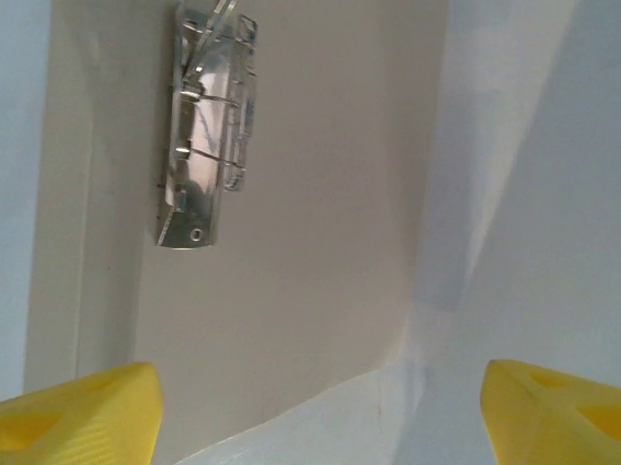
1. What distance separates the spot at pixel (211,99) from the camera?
6.9 inches
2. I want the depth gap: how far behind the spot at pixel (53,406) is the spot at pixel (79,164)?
3.2 inches
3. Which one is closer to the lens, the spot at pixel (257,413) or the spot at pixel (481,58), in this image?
the spot at pixel (257,413)
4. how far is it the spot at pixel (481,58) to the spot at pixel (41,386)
16.2 inches
